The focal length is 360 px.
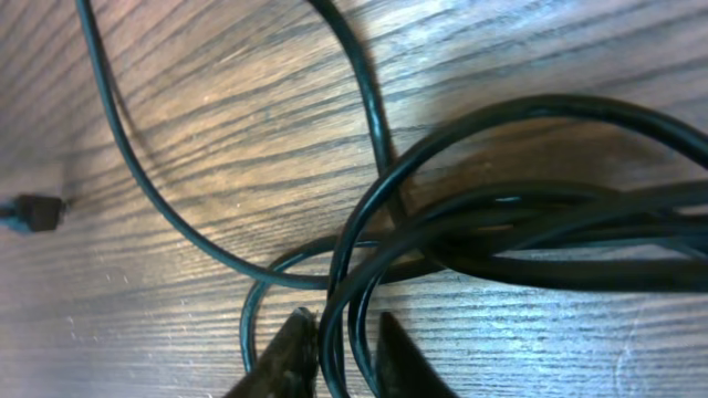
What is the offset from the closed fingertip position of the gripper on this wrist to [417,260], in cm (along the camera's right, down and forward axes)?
(2.0, -1.6, 1.3)

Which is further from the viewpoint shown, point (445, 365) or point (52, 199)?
point (52, 199)

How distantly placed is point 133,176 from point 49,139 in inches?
2.12

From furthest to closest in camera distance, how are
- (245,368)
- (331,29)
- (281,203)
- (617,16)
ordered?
(245,368) > (281,203) > (331,29) > (617,16)

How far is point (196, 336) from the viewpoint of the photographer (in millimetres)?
164

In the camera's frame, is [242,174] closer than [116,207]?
Yes

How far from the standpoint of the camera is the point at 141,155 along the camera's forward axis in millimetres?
146

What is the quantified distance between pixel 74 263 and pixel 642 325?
0.785 feet

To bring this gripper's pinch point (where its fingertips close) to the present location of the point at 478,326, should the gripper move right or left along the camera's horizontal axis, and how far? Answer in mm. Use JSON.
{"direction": "right", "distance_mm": 40}

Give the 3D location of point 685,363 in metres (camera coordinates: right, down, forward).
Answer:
(0.087, 0.043, 0.093)

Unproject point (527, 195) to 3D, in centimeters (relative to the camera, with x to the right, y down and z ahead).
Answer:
(4.1, -0.1, 8.3)

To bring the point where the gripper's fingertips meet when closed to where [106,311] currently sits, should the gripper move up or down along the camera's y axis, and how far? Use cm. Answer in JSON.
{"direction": "down", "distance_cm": 2.5}

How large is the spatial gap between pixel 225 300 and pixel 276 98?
0.087m

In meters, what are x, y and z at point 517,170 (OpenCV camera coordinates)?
(0.044, -0.007, 0.095)

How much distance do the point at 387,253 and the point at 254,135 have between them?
0.206ft

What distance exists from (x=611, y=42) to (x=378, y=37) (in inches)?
2.18

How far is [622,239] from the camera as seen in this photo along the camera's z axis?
77mm

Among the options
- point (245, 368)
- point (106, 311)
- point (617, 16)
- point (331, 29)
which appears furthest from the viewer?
point (106, 311)

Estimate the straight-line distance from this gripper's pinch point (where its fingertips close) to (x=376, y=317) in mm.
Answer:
32

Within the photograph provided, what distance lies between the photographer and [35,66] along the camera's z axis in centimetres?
15.5

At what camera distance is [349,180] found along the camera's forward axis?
0.114 m

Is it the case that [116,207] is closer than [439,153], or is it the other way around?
[439,153]

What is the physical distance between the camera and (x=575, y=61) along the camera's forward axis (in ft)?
0.276

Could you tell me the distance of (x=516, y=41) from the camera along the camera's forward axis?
0.287 feet

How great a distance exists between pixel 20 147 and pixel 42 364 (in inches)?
5.82

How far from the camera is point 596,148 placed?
0.087m

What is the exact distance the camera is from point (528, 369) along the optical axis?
10.9 centimetres
